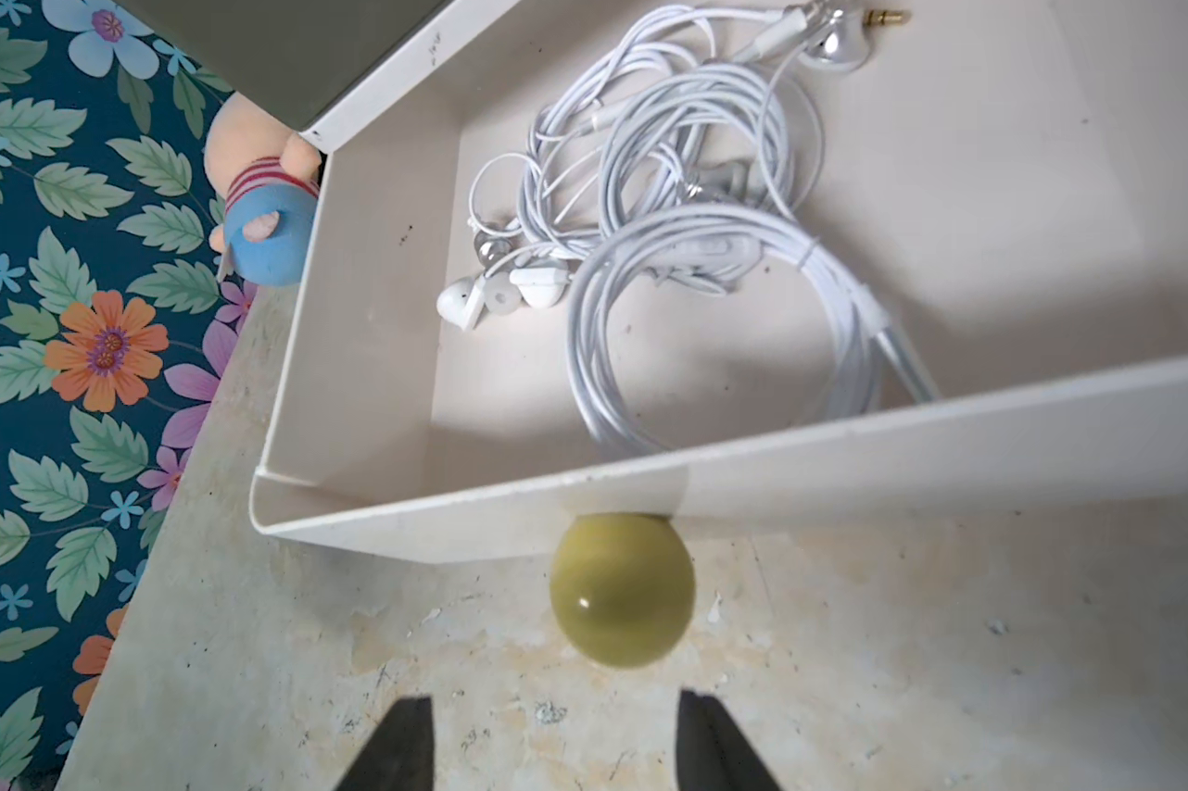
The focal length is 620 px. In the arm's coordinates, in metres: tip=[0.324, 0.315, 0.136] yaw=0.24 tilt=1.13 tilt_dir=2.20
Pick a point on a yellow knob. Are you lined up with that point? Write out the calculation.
Yellow knob: at (621, 590)
Going straight down, the gripper lands at: (814, 747)
Offset right in the image: about 0.006 m, after correcting for the viewing angle (in raw pixels, the point is left of the landing spot)
Offset up in the image: about 0.021 m
Image right, in the arm's axes = (cos(yaw), sin(yaw)) = (cos(0.24), sin(0.24)) = (0.971, 0.238)
Image up, in the arm's axes = (-sin(yaw), cos(yaw)) = (-0.238, 0.971)
Move = offset right * image right + offset up * image up = 0.006 * (0.971, 0.238) + 0.021 * (-0.238, 0.971) = (0.001, 0.022) m
Target = tip + move = (0.324, 0.315) + (0.001, 0.022) = (0.325, 0.337) m
Length of the move = sqrt(0.001^2 + 0.022^2) = 0.022 m
Lined up (within 0.02 m)? 0.022 >= 0.02, so no
